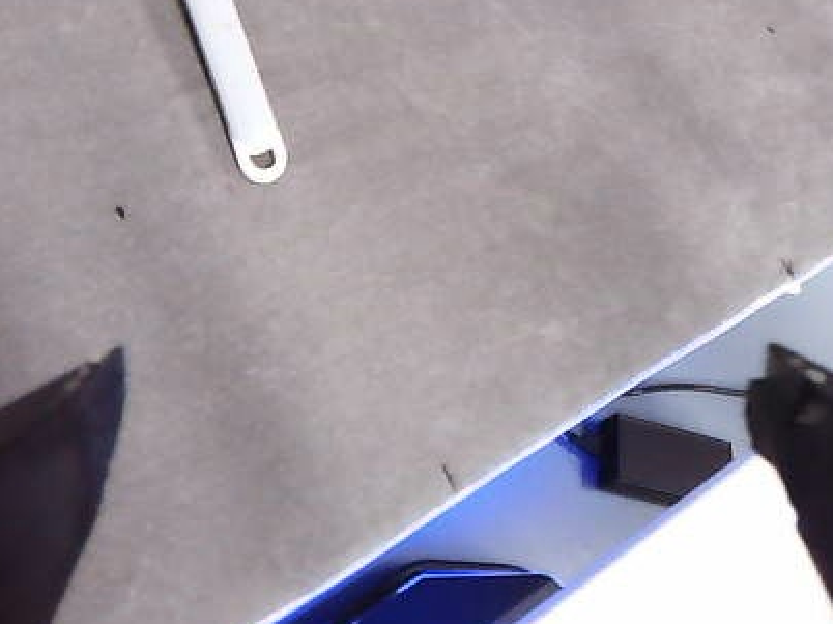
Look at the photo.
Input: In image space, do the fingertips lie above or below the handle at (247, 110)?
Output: below
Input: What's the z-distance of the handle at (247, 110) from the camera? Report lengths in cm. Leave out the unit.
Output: 38.3
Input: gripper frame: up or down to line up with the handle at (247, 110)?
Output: down
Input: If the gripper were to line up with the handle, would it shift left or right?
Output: left
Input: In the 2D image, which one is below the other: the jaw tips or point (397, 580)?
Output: point (397, 580)
